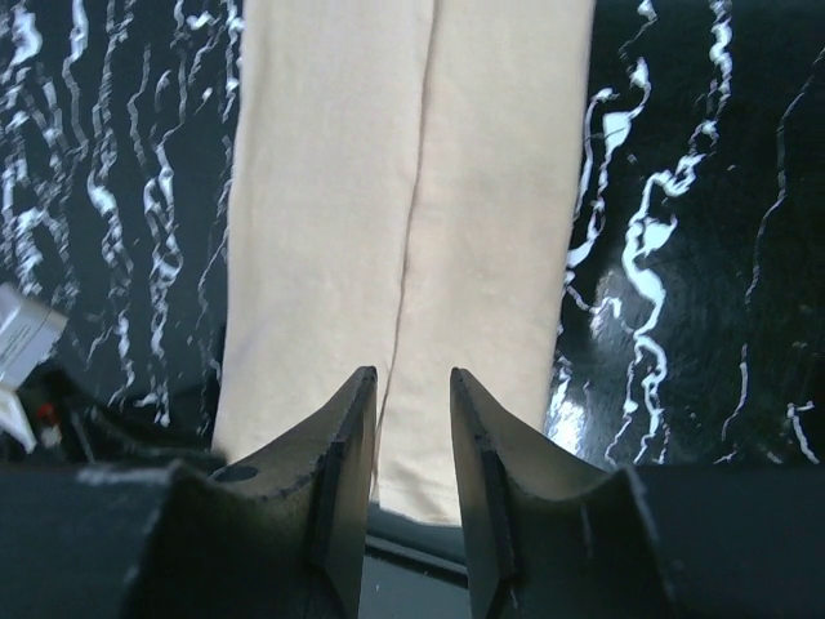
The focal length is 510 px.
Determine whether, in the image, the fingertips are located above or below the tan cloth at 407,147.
The fingertips appear below the tan cloth at 407,147 in the image.
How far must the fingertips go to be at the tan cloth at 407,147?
Looks like 7.7in.
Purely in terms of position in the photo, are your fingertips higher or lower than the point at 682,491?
In the photo, the fingertips appear higher than the point at 682,491.
